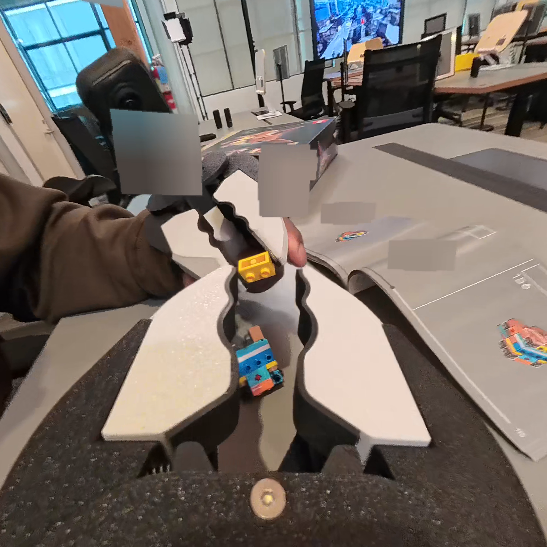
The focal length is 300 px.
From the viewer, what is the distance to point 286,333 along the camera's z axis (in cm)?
26.0

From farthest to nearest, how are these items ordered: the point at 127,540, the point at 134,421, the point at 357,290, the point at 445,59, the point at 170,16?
the point at 170,16
the point at 445,59
the point at 357,290
the point at 134,421
the point at 127,540

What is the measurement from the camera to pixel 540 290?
22.5 centimetres

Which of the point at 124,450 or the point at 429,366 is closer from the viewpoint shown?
the point at 124,450

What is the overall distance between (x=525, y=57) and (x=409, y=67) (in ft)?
11.507

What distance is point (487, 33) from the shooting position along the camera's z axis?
7.912 feet

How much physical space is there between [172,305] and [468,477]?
8.8 centimetres

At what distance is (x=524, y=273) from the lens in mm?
235

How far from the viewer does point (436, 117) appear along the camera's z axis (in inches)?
144.14

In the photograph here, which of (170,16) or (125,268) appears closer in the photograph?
(125,268)

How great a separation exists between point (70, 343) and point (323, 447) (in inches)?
12.79

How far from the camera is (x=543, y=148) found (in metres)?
0.499

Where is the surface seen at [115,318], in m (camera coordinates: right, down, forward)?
(-0.177, 0.053, 0.328)

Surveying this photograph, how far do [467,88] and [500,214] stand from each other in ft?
6.963

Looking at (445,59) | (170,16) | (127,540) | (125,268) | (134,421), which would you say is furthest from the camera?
(170,16)

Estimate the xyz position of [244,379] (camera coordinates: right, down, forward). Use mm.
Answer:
(-21, 76, 205)

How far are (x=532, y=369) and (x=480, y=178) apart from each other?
0.360m

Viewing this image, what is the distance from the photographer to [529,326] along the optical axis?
0.206m

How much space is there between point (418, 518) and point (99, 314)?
0.375 metres

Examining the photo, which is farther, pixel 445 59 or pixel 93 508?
pixel 445 59

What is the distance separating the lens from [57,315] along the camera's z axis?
1.149 ft

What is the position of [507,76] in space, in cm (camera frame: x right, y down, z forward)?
(147.9, -124.0, 201.5)

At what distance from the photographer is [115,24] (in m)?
2.315
